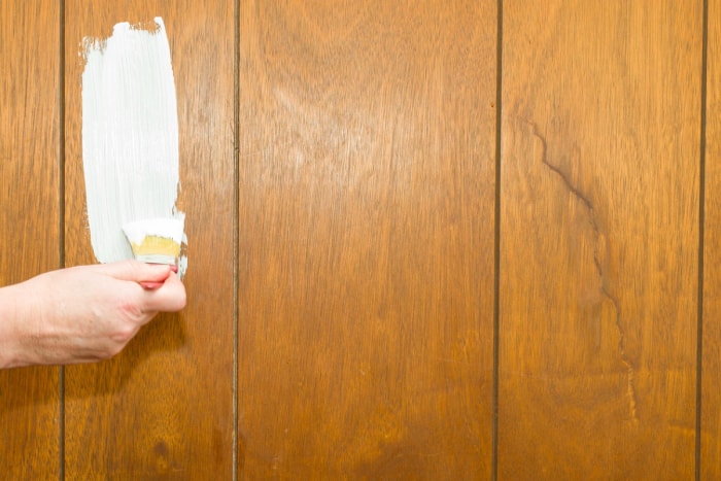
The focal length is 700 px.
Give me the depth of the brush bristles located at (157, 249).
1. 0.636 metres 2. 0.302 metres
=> 1
